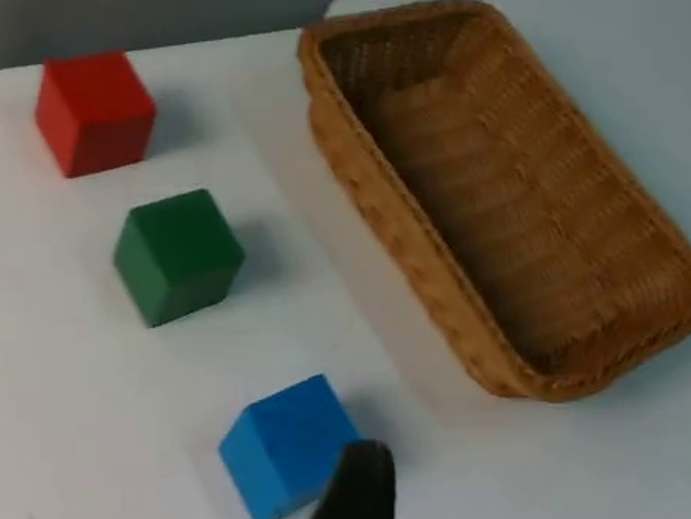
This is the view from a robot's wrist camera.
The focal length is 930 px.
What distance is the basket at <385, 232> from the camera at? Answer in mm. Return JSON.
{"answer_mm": 600}
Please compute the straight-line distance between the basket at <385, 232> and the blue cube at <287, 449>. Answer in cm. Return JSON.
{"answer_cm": 18.9}
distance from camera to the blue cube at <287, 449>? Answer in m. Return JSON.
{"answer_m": 0.455}
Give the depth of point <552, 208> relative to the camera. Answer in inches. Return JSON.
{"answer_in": 26.7}
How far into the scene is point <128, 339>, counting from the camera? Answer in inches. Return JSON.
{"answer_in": 20.4}
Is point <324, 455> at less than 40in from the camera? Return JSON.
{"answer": true}
